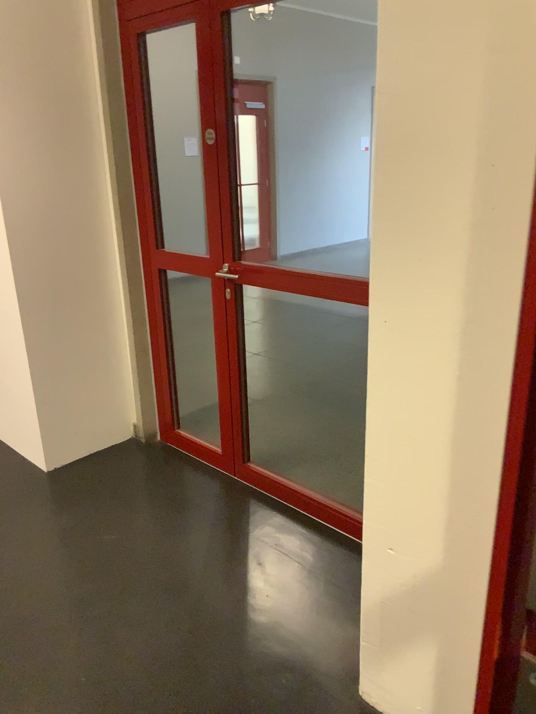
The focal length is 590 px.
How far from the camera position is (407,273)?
50.5 inches

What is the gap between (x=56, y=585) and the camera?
2.23 meters

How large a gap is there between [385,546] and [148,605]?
1.03 m

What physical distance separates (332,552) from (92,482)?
128cm

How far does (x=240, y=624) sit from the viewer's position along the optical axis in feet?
6.65

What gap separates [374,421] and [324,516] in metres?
1.20

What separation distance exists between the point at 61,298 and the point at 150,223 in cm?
58

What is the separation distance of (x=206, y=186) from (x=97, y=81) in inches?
32.0

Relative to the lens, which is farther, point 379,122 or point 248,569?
point 248,569

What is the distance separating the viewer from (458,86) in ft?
3.63

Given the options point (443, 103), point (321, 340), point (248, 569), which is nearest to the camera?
point (443, 103)

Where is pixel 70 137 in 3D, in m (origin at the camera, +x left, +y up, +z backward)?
(0.93, 1.00, -2.80)

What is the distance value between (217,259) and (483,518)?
1.67 meters

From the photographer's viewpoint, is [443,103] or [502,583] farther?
[443,103]

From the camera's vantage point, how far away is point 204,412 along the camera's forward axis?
146 inches

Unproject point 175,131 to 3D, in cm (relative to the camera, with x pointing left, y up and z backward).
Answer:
(51, 123, -335)

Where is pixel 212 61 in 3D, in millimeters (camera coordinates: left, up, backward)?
(226, 1189, -2445)

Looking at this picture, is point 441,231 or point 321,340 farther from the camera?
point 321,340

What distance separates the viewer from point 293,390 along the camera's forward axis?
400 cm

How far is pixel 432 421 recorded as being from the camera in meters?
1.33

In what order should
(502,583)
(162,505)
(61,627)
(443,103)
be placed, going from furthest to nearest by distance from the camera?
(162,505) → (61,627) → (443,103) → (502,583)

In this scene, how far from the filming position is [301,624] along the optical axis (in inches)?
79.4

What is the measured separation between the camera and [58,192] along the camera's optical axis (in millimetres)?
2803
